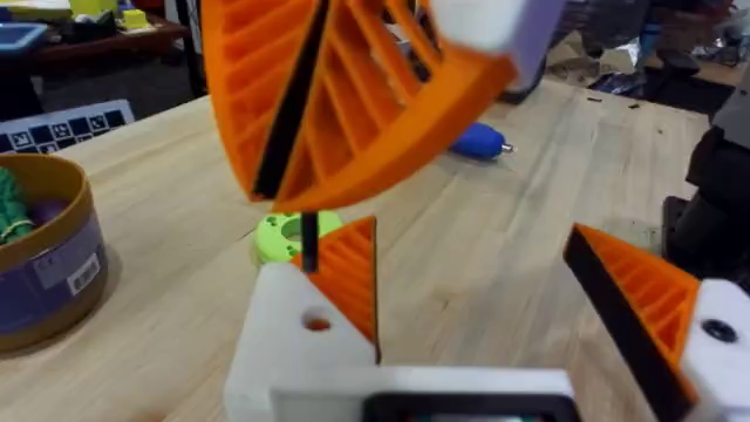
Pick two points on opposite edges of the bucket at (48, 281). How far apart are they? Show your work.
True span ≈ 14.5 cm
Edges: (54, 156), (54, 334)
Span in pixels = 334 - 156 = 178 px
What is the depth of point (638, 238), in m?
0.476
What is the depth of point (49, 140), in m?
1.333
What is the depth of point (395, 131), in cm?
10.0
